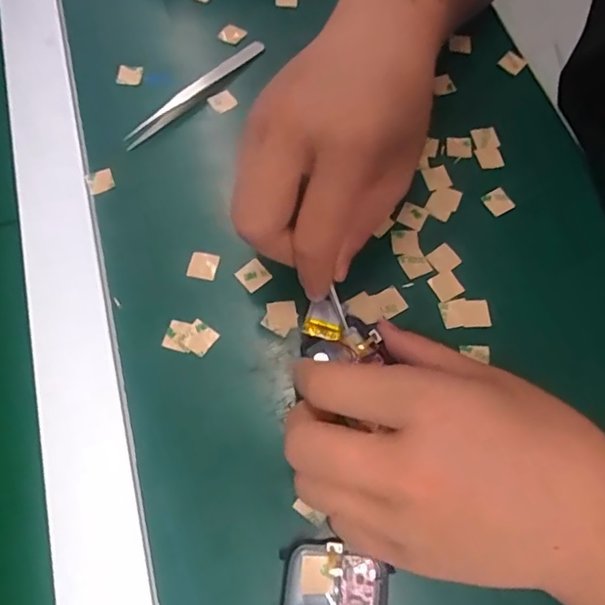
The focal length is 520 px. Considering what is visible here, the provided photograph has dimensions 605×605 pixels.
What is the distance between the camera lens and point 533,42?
31.50 inches

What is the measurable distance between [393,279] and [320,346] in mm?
58

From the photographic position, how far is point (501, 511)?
18.3 cm

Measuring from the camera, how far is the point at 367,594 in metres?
0.223

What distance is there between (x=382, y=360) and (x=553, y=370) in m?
0.124

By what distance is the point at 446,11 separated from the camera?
0.253 m

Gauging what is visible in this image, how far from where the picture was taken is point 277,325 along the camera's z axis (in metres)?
0.277

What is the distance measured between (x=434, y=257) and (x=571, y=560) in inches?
6.29

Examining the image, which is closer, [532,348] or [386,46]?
[386,46]

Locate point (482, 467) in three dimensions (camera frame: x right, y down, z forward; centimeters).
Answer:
(6.3, 5.8, 18.2)

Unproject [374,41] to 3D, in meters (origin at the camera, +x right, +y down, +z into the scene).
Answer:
(0.033, -0.118, 0.231)

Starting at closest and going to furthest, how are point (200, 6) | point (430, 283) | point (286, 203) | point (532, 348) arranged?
point (286, 203) → point (430, 283) → point (532, 348) → point (200, 6)

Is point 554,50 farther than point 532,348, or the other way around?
point 554,50

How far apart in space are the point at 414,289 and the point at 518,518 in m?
0.132

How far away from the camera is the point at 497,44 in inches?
13.81

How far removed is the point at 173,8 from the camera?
1.241ft

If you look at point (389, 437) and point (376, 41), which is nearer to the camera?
point (389, 437)

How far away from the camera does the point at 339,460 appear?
0.196 meters

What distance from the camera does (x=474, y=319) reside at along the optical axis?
0.277m

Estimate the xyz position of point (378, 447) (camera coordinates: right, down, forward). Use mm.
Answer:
(28, 52, 190)

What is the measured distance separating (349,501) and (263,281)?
0.426 ft

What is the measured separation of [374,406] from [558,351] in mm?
174

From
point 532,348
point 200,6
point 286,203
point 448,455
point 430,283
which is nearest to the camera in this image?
point 448,455
